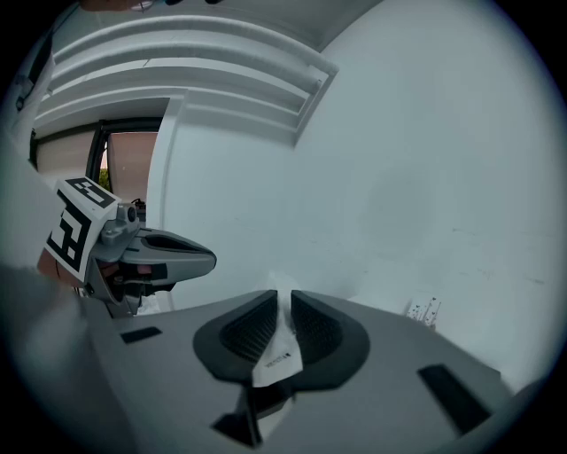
Input: Depth of the point at (273, 175) from the viewer? Answer in a sentence.
Output: It's roughly 946 mm from the lens.
Input: For the log: distance between the point at (173, 200) and the point at (317, 255)? Tell me briefly.
Output: About 939 mm.
Input: What depth would a depth sensor at the camera report for the point at (317, 255)? Tell me briefly.
Output: 679 mm from the camera.
Input: Say the depth of the point at (210, 254). Tell me briefly.
Output: Around 139 mm.
Input: How far would I have to move to get from the point at (210, 254) to the point at (359, 160) in a straight line? Tell me briefly.
Output: About 586 mm, straight-line.
Input: How far into the scene is the point at (173, 200), counting from the camera? Tell me briefly.
Output: 702 mm, roughly.
Input: Please verify whether the lens is less than 300 mm from the point at (359, 160).
Output: nope
Input: From the camera, how far is the point at (166, 199)? Tell me briefly.
Output: About 679 mm from the camera.
